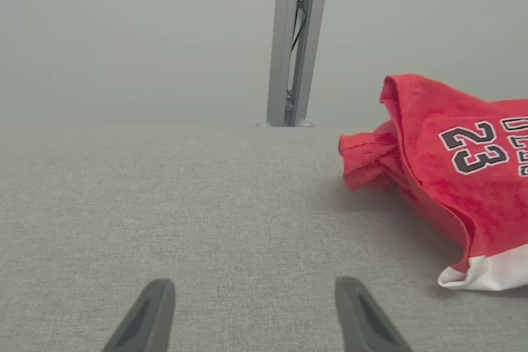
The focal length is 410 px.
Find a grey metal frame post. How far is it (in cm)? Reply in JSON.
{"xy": [285, 104], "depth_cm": 71.1}
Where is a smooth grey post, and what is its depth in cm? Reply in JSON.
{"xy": [285, 3], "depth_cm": 59.5}
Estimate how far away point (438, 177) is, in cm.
23.4
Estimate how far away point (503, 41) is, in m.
0.647
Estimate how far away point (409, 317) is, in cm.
22.1
